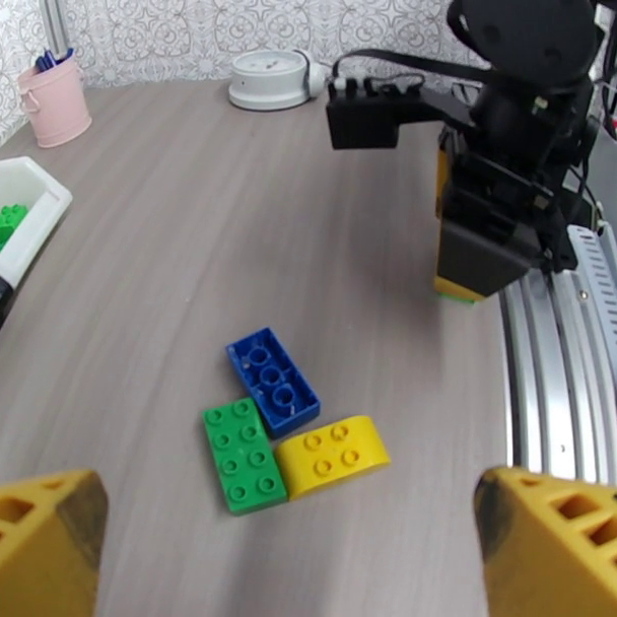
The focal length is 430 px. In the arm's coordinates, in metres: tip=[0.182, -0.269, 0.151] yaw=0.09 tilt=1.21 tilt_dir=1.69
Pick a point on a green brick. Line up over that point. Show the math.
Green brick: pixel (252, 483)
Where the gripper would land: (302, 559)
Gap right in the image ≈ -0.026 m
Gap up in the image ≈ 0.042 m
Image right, in the arm's axes = (cos(yaw), sin(yaw)) = (cos(0.09), sin(0.09)) = (0.996, 0.090)
Image up, in the arm's axes = (-sin(yaw), cos(yaw)) = (-0.090, 0.996)
Move = gap right · image right + gap up · image up = -0.026 · (0.996, 0.090) + 0.042 · (-0.090, 0.996) = (-0.030, 0.039) m
Goal = tip + move = (0.182, -0.269) + (-0.030, 0.039) = (0.152, -0.230) m
Length of the move = √((-0.030)² + 0.039²) = 0.049 m
Lined up already (within 0.02 m)? 0.049 ≥ 0.02, so no
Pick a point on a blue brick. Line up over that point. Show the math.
Blue brick: pixel (285, 399)
Where the gripper would land: (302, 559)
Gap right in the image ≈ -0.008 m
Gap up in the image ≈ 0.097 m
Image right, in the arm's axes = (cos(yaw), sin(yaw)) = (cos(0.09), sin(0.09)) = (0.996, 0.090)
Image up, in the arm's axes = (-sin(yaw), cos(yaw)) = (-0.090, 0.996)
Move = gap right · image right + gap up · image up = -0.008 · (0.996, 0.090) + 0.097 · (-0.090, 0.996) = (-0.017, 0.096) m
Goal = tip + move = (0.182, -0.269) + (-0.017, 0.096) = (0.165, -0.173) m
Length of the move = √((-0.017)² + 0.096²) = 0.097 m
Lined up already (within 0.02 m)? 0.097 ≥ 0.02, so no
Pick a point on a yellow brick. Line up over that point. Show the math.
Yellow brick: pixel (336, 453)
Where the gripper would land: (302, 559)
Gap right in the image ≈ 0.020 m
Gap up in the image ≈ 0.058 m
Image right, in the arm's axes = (cos(yaw), sin(yaw)) = (cos(0.09), sin(0.09)) = (0.996, 0.090)
Image up, in the arm's axes = (-sin(yaw), cos(yaw)) = (-0.090, 0.996)
Move = gap right · image right + gap up · image up = 0.020 · (0.996, 0.090) + 0.058 · (-0.090, 0.996) = (0.015, 0.060) m
Goal = tip + move = (0.182, -0.269) + (0.015, 0.060) = (0.197, -0.209) m
Length of the move = √(0.015² + 0.060²) = 0.062 m
Lined up already (within 0.02 m)? 0.062 ≥ 0.02, so no
